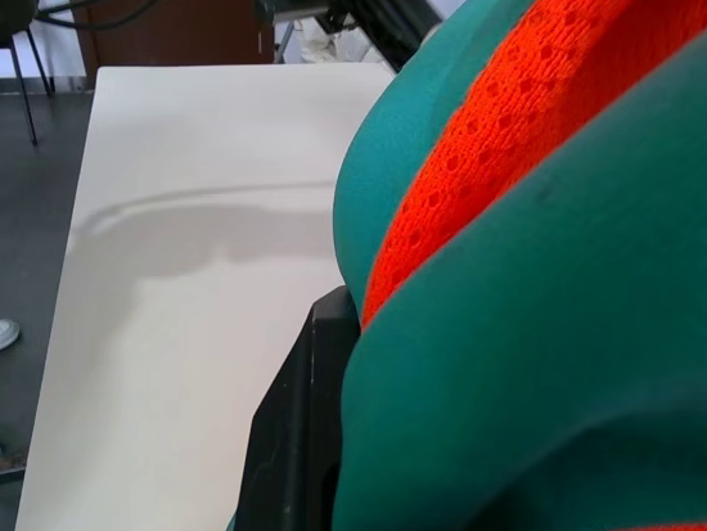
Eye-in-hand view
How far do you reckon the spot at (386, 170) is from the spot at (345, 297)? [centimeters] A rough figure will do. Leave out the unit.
2
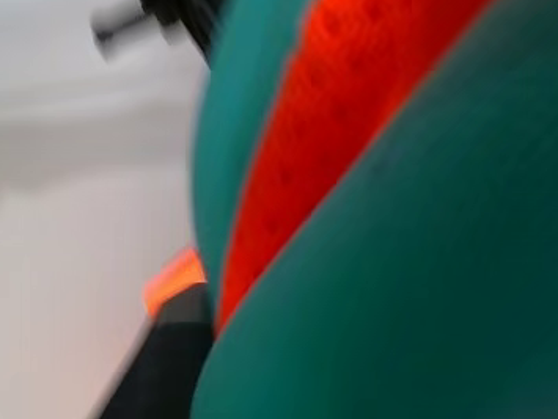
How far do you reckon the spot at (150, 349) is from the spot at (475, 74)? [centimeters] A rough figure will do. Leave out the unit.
4
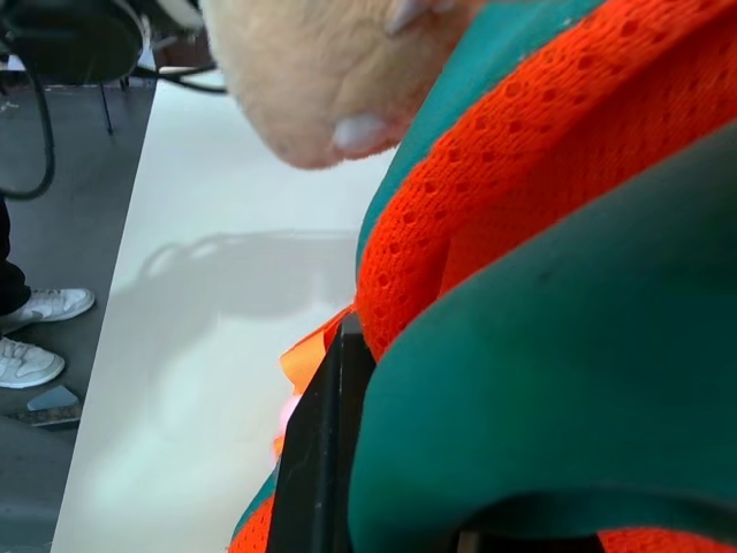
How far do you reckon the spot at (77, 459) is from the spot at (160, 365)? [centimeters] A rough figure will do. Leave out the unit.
6
